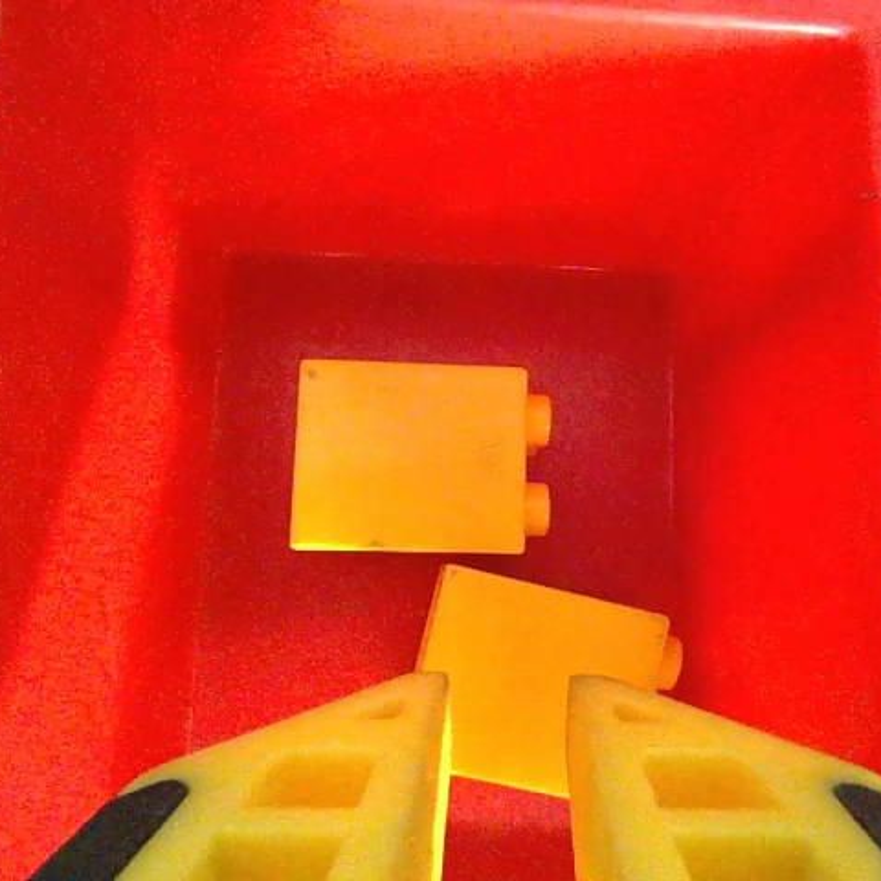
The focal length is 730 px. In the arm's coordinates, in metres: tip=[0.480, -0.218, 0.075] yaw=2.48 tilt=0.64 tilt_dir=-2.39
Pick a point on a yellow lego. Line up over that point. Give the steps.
Yellow lego: pixel (412, 450)
Where the gripper would land: (493, 685)
Gap right in the picture ~ -0.014 m
Gap up in the picture ~ 0.037 m
Picture right, in the arm's axes = (cos(yaw), sin(yaw)) = (cos(2.48), sin(2.48)) = (-0.789, 0.614)
Picture up, in the arm's axes = (-sin(yaw), cos(yaw)) = (-0.614, -0.789)
Move = gap right * picture right + gap up * picture up = -0.014 * (-0.789, 0.614) + 0.037 * (-0.614, -0.789) = (-0.012, -0.038) m
New position = tip + move = (0.480, -0.218) + (-0.012, -0.038) = (0.468, -0.256) m
Distance to move = sqrt((-0.012)**2 + (-0.038)**2) = 0.040 m
Lined up already (within 0.02 m)? 0.040 >= 0.02, so no
